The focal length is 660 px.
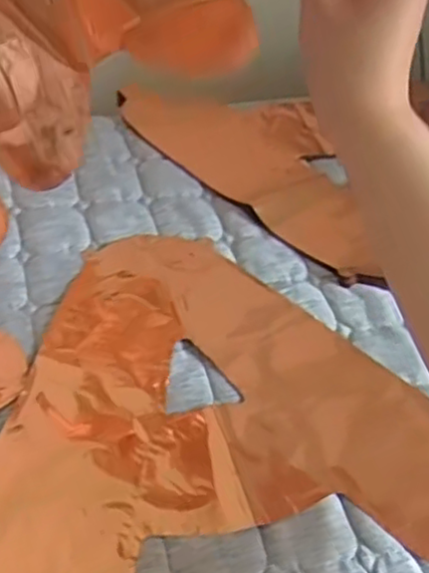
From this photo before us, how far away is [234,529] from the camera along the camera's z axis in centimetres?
44.0

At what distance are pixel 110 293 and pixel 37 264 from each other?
0.07 metres

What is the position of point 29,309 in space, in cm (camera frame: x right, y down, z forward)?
(-15.7, 2.0, 55.5)

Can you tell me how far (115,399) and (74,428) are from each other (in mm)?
41

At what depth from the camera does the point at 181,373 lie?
1.717 ft

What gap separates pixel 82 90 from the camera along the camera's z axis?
1.896 ft

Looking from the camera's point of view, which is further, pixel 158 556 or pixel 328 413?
pixel 328 413

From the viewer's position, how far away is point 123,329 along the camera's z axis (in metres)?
0.55

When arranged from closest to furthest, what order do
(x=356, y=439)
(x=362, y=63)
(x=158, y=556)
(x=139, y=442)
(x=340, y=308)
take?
(x=362, y=63), (x=158, y=556), (x=139, y=442), (x=356, y=439), (x=340, y=308)

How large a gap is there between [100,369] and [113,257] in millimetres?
130

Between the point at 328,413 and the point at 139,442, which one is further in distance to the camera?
the point at 328,413

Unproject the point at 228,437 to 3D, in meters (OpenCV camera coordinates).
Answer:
(0.010, 0.113, 0.488)

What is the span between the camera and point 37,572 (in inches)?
15.59

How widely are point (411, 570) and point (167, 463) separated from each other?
176 mm

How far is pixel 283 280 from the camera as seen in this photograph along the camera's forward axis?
61.5 cm

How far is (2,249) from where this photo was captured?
23.44 inches

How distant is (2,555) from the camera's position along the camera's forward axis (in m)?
0.40

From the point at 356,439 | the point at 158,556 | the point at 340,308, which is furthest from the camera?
the point at 340,308

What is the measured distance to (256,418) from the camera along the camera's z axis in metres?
0.51

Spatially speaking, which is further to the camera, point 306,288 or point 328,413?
point 306,288

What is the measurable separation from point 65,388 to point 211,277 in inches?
6.88

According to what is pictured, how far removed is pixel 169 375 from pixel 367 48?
0.27m

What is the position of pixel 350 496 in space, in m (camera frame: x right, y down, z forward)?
(0.097, 0.150, 0.473)
